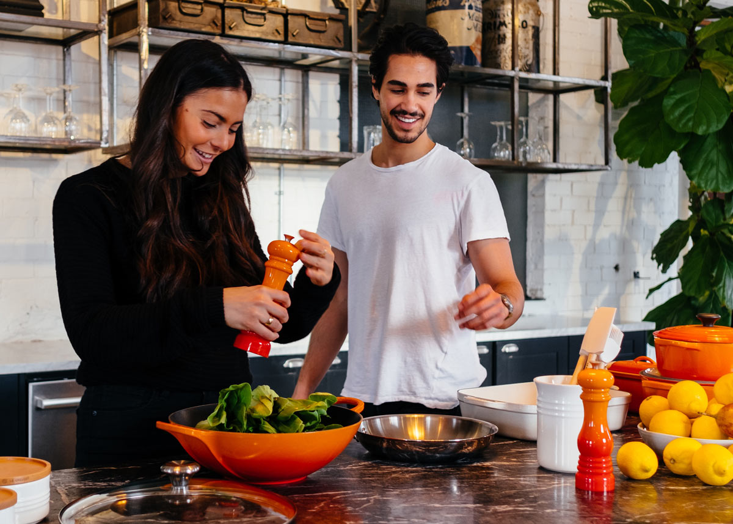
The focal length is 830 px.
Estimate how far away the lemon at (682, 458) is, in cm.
154.0
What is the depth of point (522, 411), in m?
1.82
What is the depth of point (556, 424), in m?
1.54
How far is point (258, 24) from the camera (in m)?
3.79
